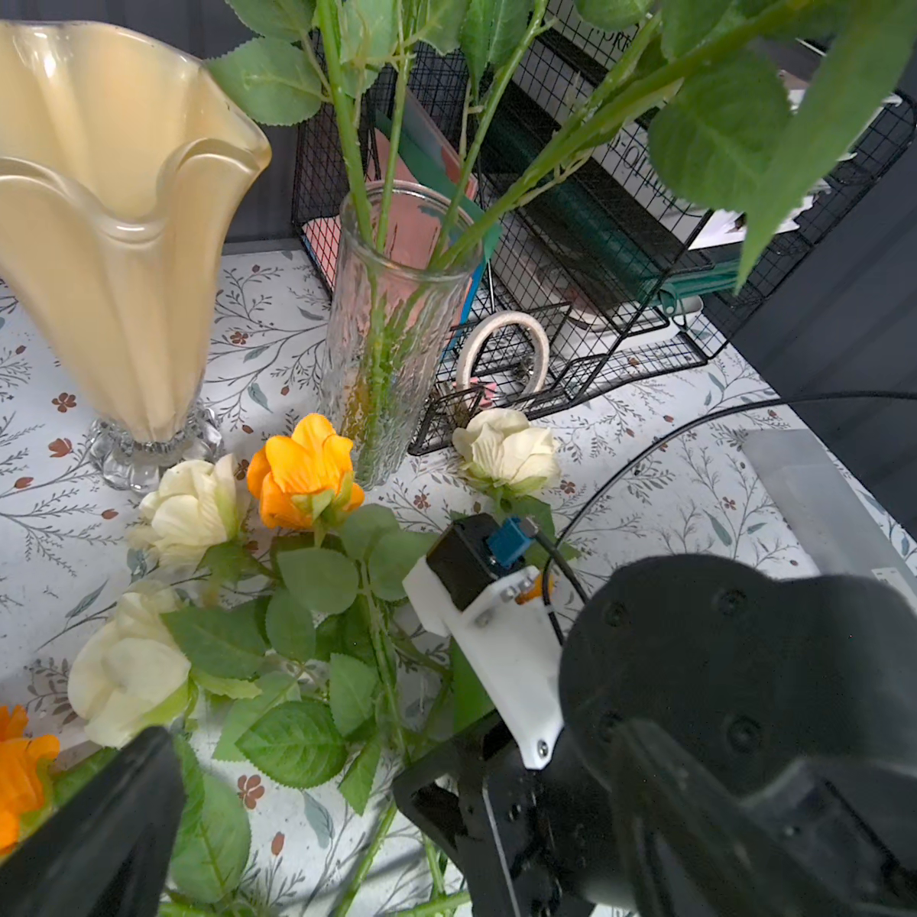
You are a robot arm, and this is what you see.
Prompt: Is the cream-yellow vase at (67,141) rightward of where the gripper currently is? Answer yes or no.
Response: no

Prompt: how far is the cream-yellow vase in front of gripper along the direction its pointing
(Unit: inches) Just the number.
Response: 9.3

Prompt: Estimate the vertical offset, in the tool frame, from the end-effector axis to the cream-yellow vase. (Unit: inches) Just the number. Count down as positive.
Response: -4.1

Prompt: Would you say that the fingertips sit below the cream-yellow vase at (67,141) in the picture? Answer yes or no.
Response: yes

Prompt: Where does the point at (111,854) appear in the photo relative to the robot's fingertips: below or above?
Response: below

